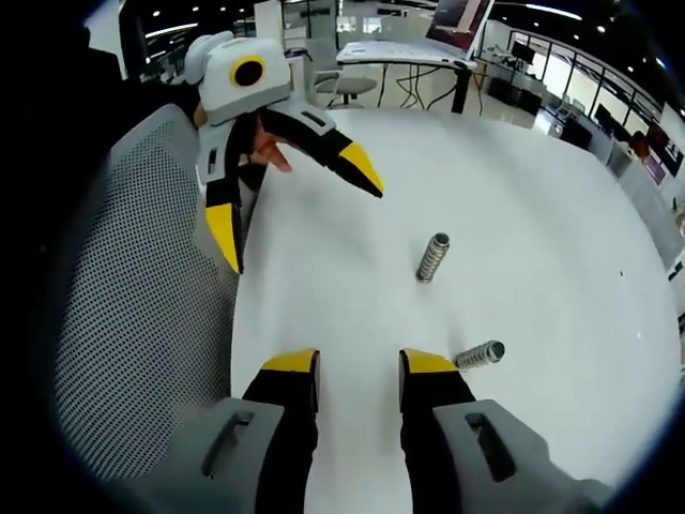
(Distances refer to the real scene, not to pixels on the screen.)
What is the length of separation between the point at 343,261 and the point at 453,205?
0.511 feet

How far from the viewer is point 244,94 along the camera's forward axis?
135 mm

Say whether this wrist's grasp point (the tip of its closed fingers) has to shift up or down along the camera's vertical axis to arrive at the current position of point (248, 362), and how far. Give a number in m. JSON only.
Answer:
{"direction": "down", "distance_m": 0.031}

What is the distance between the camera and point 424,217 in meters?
0.25

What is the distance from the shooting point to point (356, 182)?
0.18 meters

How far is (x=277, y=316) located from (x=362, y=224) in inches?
5.03

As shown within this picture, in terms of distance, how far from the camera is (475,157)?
328 mm

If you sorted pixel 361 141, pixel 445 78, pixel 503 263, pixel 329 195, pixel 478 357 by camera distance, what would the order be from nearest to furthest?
pixel 478 357, pixel 503 263, pixel 329 195, pixel 361 141, pixel 445 78

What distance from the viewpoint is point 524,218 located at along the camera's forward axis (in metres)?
0.25

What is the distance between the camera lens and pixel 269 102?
0.532 feet

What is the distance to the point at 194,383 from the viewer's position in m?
0.13

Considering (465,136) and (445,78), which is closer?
(465,136)

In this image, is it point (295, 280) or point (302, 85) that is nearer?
point (295, 280)

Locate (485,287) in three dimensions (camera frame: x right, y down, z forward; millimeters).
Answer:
(130, 35, 194)

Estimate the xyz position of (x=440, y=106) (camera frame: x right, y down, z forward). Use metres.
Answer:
(1.151, -1.910, 2.381)

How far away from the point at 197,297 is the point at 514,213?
1.278ft

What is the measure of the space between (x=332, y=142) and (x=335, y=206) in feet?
0.32

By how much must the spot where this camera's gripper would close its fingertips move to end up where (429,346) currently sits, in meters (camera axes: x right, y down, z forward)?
(0.059, 0.015, 0.042)

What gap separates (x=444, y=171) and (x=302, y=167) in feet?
0.68

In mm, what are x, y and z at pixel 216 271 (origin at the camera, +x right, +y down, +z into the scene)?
(-143, 20, 208)

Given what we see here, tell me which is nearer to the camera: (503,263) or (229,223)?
(229,223)

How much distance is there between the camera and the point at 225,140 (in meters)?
0.15

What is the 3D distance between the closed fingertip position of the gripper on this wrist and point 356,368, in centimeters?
4.4

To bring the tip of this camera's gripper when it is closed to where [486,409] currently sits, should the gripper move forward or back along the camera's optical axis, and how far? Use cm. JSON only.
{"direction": "back", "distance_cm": 7.6}

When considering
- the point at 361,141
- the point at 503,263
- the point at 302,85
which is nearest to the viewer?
the point at 503,263

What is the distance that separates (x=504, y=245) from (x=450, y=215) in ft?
0.25

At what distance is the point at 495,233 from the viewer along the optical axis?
23.2 cm
